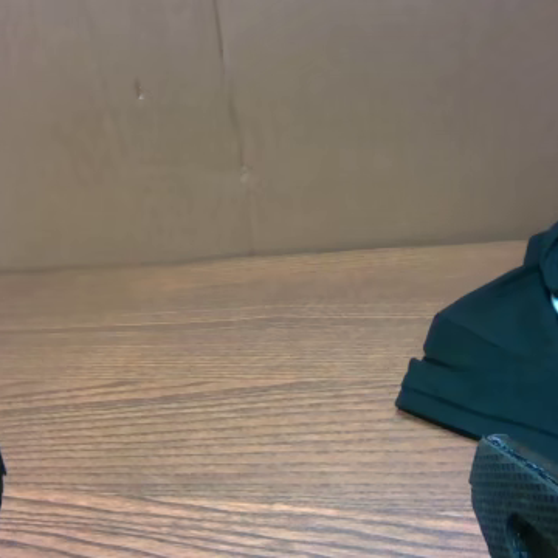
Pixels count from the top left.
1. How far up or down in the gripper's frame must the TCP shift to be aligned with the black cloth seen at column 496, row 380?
Down: 14.7 cm
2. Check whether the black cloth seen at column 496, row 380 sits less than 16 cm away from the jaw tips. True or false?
False
